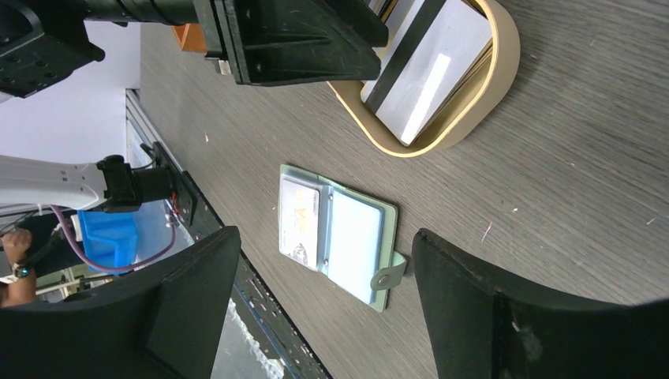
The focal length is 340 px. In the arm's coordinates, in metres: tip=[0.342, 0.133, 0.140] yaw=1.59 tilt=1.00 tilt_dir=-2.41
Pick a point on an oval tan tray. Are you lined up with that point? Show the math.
Oval tan tray: pixel (481, 92)
Spot straight below the gripper: (458, 195)
Error right in the picture ≈ 0.030 m
Error up in the picture ≈ 0.063 m
Picture right, in the arm's axes = (cos(yaw), sin(yaw)) = (cos(1.59), sin(1.59)) = (-0.019, 1.000)
Picture up, in the arm's axes = (-sin(yaw), cos(yaw)) = (-1.000, -0.019)
Move = error right × picture right + error up × picture up = 0.030 × (-0.019, 1.000) + 0.063 × (-1.000, -0.019) = (-0.064, 0.029) m
Target = tip + move = (0.342, 0.133) + (-0.064, 0.029) = (0.278, 0.162) m
Length of the move = √((-0.064)² + 0.029²) = 0.070 m
Lined up (within 0.02 m)? 0.070 ≥ 0.02, so no
